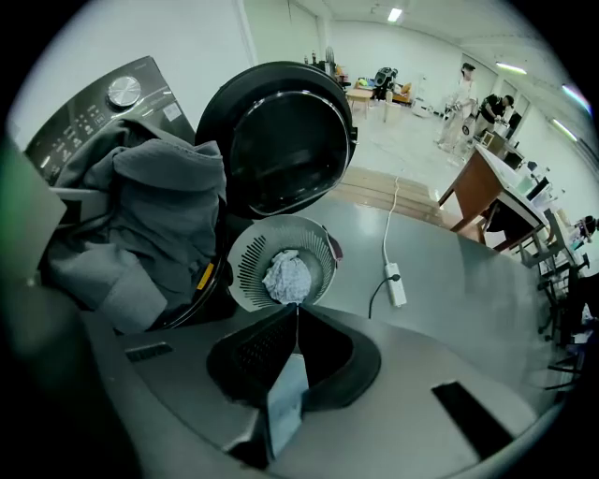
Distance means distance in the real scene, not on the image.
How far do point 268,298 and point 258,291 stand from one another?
0.181ft

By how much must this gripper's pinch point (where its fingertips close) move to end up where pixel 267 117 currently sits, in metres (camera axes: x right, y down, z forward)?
(-0.057, -0.293, 0.123)

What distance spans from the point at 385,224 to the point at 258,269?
72.0 centimetres

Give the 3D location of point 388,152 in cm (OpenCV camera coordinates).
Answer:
(120.9, -112.5, 153.7)

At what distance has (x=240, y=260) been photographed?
1.607 ft

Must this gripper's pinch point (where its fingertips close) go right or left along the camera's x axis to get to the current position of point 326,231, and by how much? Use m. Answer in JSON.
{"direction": "right", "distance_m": 0.091}

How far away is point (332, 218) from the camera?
0.789 m

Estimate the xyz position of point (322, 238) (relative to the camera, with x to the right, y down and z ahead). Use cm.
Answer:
(8.1, 0.5, 47.5)

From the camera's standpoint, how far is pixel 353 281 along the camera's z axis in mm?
613

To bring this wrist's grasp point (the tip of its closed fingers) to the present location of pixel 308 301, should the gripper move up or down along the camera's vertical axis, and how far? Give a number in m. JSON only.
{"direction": "down", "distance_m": 0.235}

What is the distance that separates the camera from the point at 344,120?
303 millimetres

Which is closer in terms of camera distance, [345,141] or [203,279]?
[345,141]

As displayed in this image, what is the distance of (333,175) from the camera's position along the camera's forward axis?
427 mm

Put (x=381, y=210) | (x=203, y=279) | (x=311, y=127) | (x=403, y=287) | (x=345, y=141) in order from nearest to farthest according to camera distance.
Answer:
1. (x=311, y=127)
2. (x=345, y=141)
3. (x=203, y=279)
4. (x=403, y=287)
5. (x=381, y=210)

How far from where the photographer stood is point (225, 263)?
0.481 metres

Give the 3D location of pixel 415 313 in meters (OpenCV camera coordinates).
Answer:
(0.538, 0.358, 0.493)

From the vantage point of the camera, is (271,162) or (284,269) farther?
(284,269)

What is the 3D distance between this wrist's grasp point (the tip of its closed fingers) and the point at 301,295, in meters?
0.528

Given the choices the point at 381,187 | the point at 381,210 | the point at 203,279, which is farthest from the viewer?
the point at 381,187

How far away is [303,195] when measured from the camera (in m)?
0.439

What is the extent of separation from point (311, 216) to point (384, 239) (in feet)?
1.395

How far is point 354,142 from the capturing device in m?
0.371

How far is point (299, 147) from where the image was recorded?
0.324 meters

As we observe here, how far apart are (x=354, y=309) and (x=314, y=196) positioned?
0.500 metres

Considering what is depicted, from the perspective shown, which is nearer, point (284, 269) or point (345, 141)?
point (345, 141)

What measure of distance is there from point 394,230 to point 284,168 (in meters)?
0.685

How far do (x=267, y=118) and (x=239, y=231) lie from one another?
0.406m
